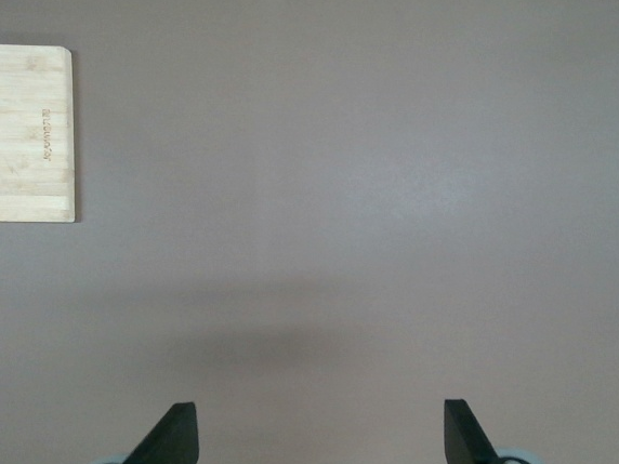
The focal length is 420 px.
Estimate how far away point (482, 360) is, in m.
0.616
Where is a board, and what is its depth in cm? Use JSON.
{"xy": [37, 133], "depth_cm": 57.3}
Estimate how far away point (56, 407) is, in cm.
61.4
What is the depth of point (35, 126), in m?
0.572
